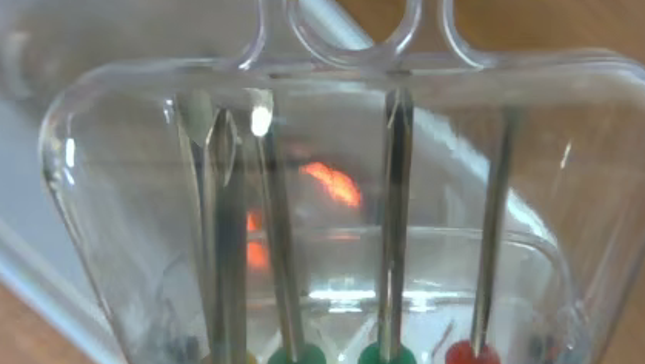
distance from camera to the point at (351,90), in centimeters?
Looks like 27.6 cm.
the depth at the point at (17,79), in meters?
About 0.320 m from the camera.
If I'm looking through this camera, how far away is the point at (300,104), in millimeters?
Its depth is about 278 mm.
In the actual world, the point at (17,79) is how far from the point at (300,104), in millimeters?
I'd say 183 mm.
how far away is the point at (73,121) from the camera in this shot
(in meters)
About 0.300 m.
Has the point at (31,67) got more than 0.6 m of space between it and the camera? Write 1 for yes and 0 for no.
0
